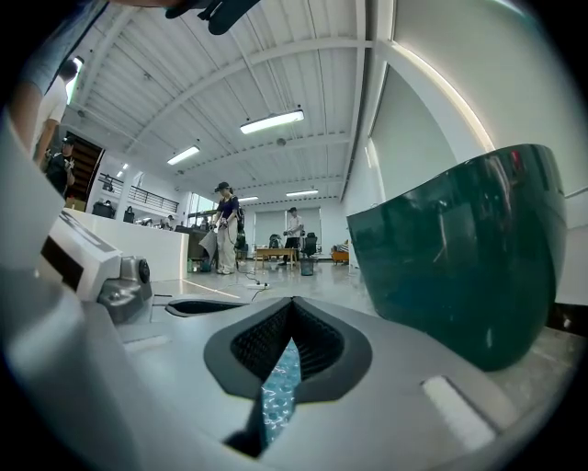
Operator: What's the camera's distance to pixel [236, 180], in feet?
Robot: I'd estimate 14.3 feet.
Operator: What is the depth value of pixel [276, 166], in feet?
Robot: It's roughly 12.5 feet from the lens.
Operator: How much farther into the scene does pixel [375, 186] lie than pixel [420, 180], in feet?
Robot: Something like 3.3 feet.
Operator: Straight-line distance, pixel [276, 166] to pixel [375, 186], in feet?
Robot: It comes to 9.1 feet.
Operator: Which is further into the scene, pixel [187, 149] or pixel [175, 150]?
Robot: It's pixel [175, 150].
Operator: Report the depth value at pixel [280, 254]. [feet]
Robot: 9.5 feet from the camera.
Operator: Now find how far pixel [187, 149] is from pixel [175, 150]. [feet]
Robot: Straight line: 2.9 feet.
Operator: In three-dimensional space, how far apart are pixel [280, 254] and pixel [420, 180], in feet?
Robot: I'd say 8.6 feet.
